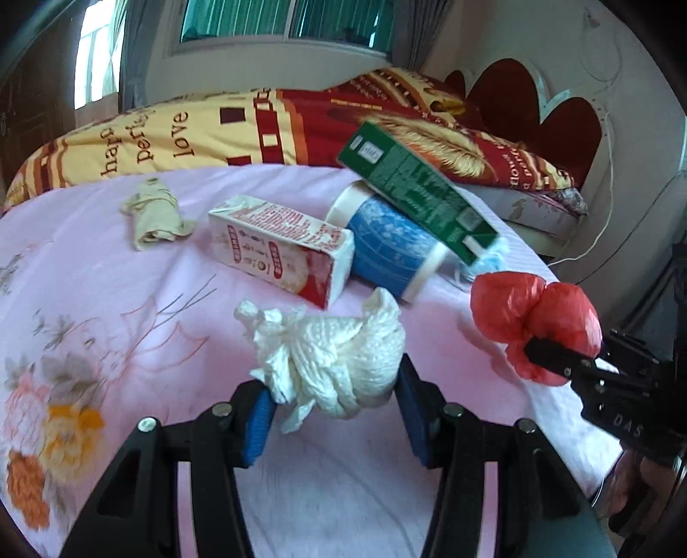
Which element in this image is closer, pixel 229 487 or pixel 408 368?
pixel 229 487

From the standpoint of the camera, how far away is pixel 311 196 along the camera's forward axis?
318mm

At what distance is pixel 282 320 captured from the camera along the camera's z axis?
0.100 meters

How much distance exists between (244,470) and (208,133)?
481 mm

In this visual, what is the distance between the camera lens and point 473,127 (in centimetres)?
102.7

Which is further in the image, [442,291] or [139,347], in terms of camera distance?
[442,291]

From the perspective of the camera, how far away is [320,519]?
9.0 cm

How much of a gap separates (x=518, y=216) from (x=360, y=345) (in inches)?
30.80

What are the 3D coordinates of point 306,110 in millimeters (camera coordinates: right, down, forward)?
(-55, -347, 410)

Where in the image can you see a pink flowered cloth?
(51, 421)

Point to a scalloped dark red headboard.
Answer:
(536, 99)

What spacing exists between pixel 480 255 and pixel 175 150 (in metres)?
0.491

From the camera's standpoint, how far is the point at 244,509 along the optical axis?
3.44 inches

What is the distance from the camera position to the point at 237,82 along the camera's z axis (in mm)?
1238

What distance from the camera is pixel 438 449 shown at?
62 mm

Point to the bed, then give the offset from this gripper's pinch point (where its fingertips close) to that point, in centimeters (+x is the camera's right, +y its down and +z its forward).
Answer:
(300,125), offset (-6.2, -33.1, 26.2)

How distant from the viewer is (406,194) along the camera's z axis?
0.560 feet

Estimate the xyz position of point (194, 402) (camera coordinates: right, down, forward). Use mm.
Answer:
(-79, 61, 123)

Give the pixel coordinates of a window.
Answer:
(283, 21)

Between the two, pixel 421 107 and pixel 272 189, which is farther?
pixel 421 107

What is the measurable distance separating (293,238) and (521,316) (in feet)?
0.519
